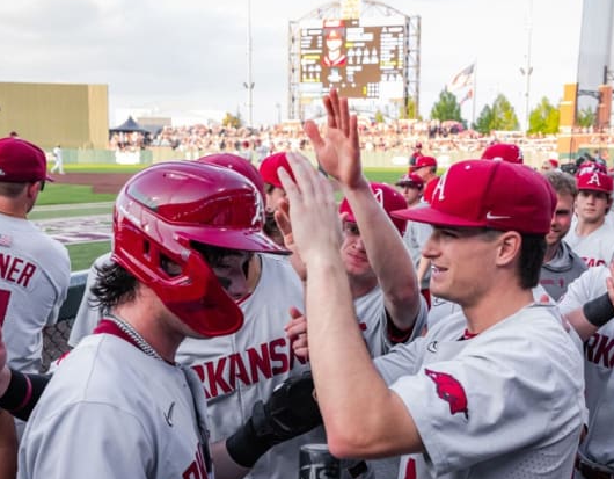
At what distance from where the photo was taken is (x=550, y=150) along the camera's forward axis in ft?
147

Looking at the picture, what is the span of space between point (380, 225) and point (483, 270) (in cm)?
72

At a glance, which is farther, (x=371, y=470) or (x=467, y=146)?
(x=467, y=146)

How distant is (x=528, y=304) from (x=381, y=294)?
1154 millimetres

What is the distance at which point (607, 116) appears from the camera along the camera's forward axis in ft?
188

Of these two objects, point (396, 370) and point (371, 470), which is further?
point (371, 470)

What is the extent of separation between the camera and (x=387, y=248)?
2.66m

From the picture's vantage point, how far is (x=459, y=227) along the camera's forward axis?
6.48 ft

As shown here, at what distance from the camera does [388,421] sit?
1.52m

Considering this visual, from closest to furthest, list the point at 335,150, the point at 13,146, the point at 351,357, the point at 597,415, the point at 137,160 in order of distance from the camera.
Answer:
1. the point at 351,357
2. the point at 335,150
3. the point at 597,415
4. the point at 13,146
5. the point at 137,160

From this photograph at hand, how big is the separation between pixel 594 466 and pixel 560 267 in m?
2.80

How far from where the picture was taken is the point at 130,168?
44495mm

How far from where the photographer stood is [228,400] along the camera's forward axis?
2745 mm

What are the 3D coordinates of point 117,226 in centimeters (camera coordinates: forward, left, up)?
(179, 49, 3)

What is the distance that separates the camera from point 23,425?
3435mm

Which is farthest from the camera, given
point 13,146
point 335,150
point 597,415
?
point 13,146

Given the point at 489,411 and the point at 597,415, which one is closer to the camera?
the point at 489,411

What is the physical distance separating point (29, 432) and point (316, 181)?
0.88 meters

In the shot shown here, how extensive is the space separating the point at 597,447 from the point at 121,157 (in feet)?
165

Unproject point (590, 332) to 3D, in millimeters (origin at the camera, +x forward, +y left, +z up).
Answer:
(2804, -1199, -392)

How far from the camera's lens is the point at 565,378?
5.56ft

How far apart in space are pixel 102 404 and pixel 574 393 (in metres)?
1.16

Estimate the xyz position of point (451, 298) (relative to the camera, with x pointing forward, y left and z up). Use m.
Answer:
(2.01, -0.43, -0.18)
